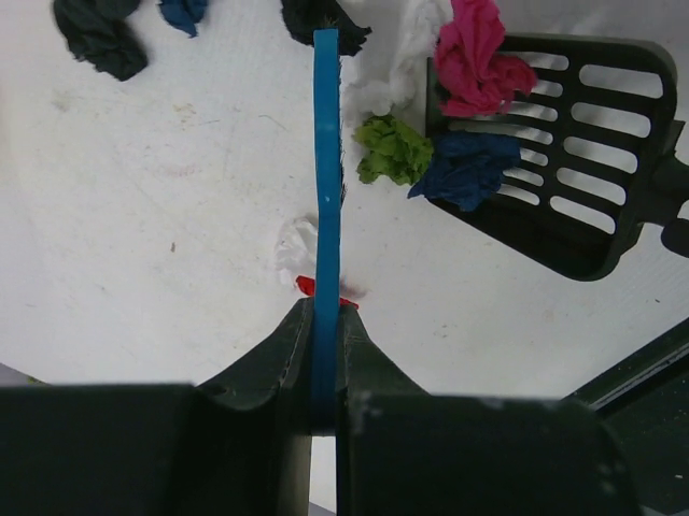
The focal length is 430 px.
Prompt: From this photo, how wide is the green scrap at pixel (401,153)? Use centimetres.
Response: 3.5 cm

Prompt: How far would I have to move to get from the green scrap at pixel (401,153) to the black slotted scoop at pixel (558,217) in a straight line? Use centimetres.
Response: 8.8 cm

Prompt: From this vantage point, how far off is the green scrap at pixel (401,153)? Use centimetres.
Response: 22.9 cm

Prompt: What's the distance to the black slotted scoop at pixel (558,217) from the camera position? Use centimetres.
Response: 21.5 cm

